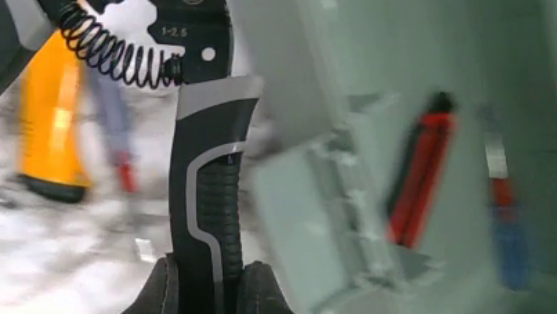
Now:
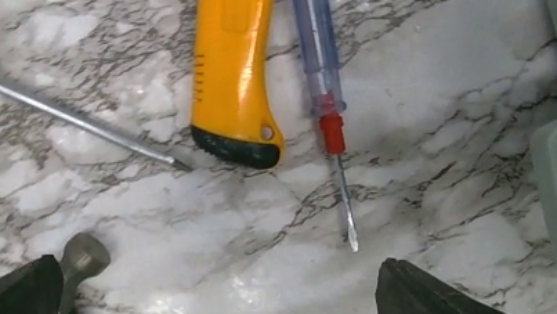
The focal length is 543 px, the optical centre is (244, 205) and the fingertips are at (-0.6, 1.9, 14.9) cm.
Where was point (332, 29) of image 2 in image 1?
[124, 104]
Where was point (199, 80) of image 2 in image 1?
[28, 140]
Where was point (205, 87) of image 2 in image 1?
[32, 145]
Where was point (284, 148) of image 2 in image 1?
[90, 189]
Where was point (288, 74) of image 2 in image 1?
[93, 135]
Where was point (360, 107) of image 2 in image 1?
[144, 158]
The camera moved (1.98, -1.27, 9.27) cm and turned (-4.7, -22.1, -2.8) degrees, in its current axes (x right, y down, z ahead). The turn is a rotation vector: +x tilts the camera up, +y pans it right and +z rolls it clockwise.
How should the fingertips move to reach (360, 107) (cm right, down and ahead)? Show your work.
Match in image 1: (144, 158)
Lens distortion: small
Without the rotation = (144, 158) rotated by (4.7, 22.1, 2.8) degrees = (360, 112)
Parallax in y = 112 − 107 = 5 px, too small to triangulate
Depth ≈ 24.2 cm
Right of the camera = (x − centre x) × depth ÷ focal length = (360 − 244) × 24.2 ÷ 543 = 5.2 cm
Down from the camera = (y − centre y) × depth ÷ focal length = (107 − 205) × 24.2 ÷ 543 = -4.4 cm
Offset = (right, down, depth) − fingertips = (5.2, -4.4, 24.2) − (-0.6, 1.9, 14.9) = (5.8, -6.3, 9.3) cm
Between the fingers? no
